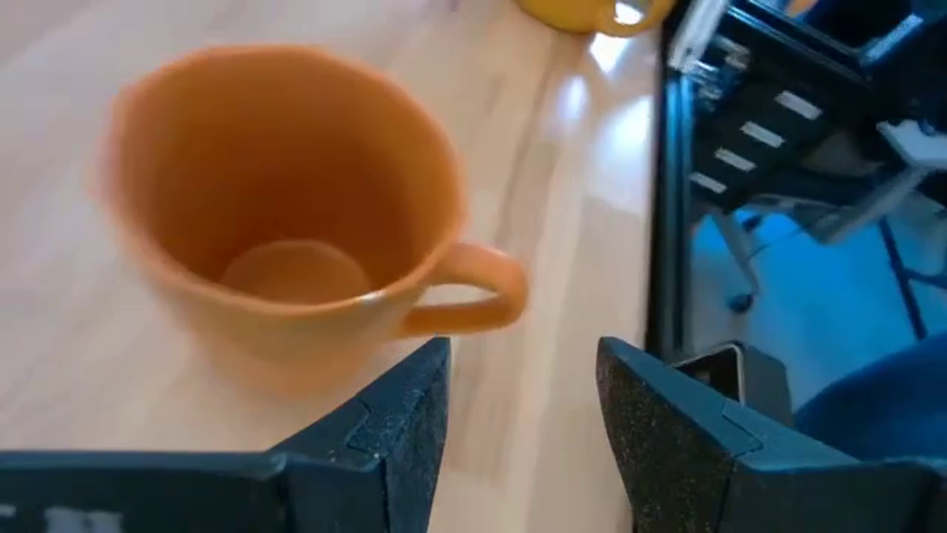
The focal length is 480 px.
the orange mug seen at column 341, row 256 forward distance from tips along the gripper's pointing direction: 0.090m
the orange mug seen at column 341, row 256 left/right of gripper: Left
